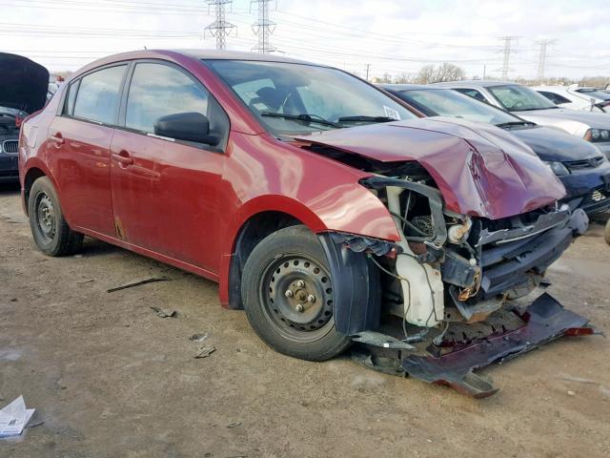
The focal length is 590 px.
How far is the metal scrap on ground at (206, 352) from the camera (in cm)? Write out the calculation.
Edge pixels: (193, 356), (215, 347)
Physical size ≈ 14.4 cm
Size in the image = √((215 - 193)² + (356 - 347)²) = 24 px
Depth = focal length · physical size / size in the image = 590 · 14.4 / 24 = 354.0 cm
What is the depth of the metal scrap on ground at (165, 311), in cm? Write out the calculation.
Edge pixels: (150, 309), (177, 313)
Physical size ≈ 19.1 cm
Size in the image = √((177 - 150)² + (313 - 309)²) = 27 px
Depth = focal length · physical size / size in the image = 590 · 19.1 / 27 = 417.4 cm
